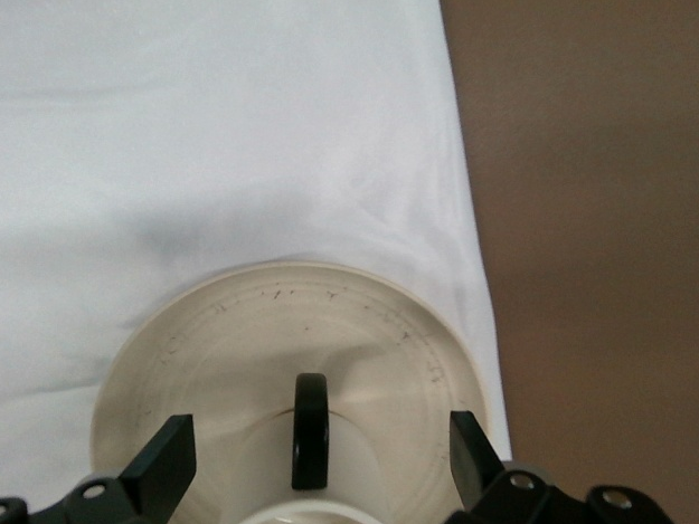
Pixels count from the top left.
Nearer to camera: the point at x=209, y=173, or the point at x=507, y=310?
Answer: The point at x=209, y=173
Length of the straight line joining the point at x=209, y=173 and the point at x=521, y=10?
Answer: 20.0 centimeters
Camera-to-point at x=149, y=267 range?
Answer: 24.6 centimeters
how far away is the point at x=507, y=310 from the point at x=53, y=95
Answer: 28.7 centimeters
Length of the straight line joining the point at x=436, y=483 and the point at x=149, y=267?
Answer: 22.3 centimeters
